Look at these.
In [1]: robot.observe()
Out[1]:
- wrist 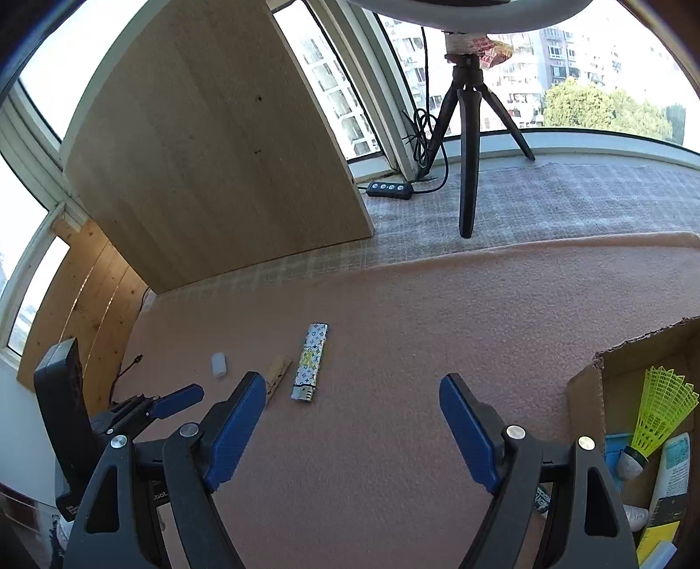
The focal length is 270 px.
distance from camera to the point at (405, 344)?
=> 23.9 centimetres
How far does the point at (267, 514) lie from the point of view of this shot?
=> 19.8 centimetres
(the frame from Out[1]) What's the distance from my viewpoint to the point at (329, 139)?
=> 23.8 centimetres
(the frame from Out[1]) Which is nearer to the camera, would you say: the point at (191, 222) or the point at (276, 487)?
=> The point at (276, 487)
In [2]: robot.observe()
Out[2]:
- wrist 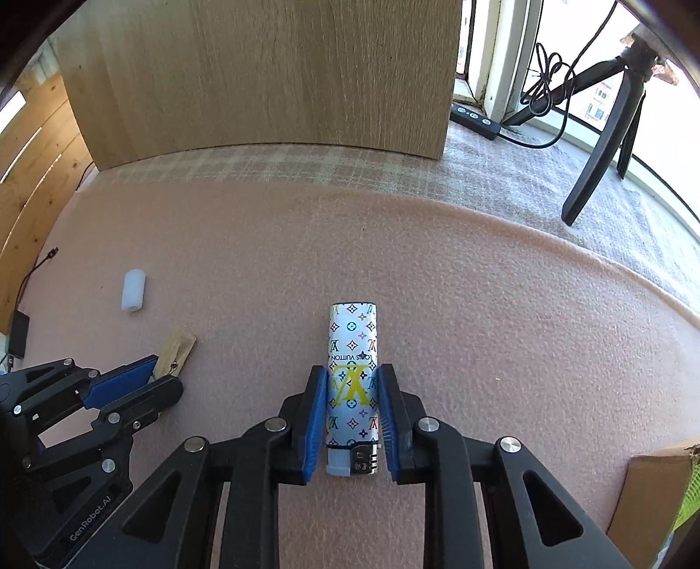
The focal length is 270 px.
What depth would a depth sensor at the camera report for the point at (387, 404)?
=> 8.9 centimetres
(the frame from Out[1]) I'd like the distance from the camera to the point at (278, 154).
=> 25.7 centimetres
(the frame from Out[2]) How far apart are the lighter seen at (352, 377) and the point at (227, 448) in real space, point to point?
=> 6.0 centimetres
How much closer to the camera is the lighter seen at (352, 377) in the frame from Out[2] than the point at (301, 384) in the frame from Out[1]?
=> 13.7 centimetres
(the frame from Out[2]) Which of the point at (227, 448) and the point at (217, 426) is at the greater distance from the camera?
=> The point at (217, 426)
